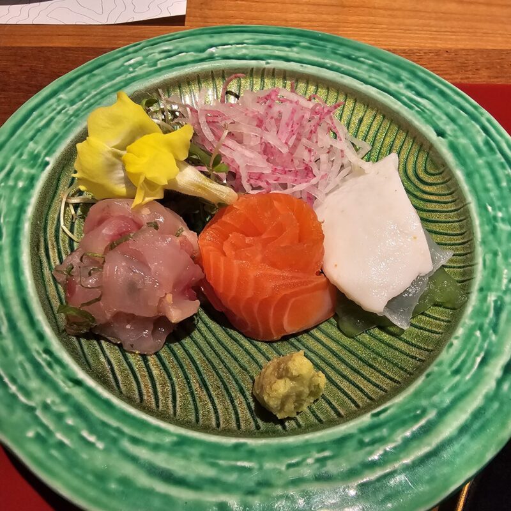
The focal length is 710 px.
width of the salmon sashimi located at 266,266: 2.0 inches
longest side of the shredded purple radish: 3.1 inches
the yellow edible flower z distance from camera: 9.4 inches
the yellow edible flower longest visible dimension: 2.2 inches
measured distance the shredded purple radish located at 274,141 to the yellow edible flower located at 138,158: 2.4 inches
breadth of the flower petal located at 121,123: 0.9 inches
distance the salmon sashimi located at 266,266 to the flower petal located at 121,123: 2.8 inches
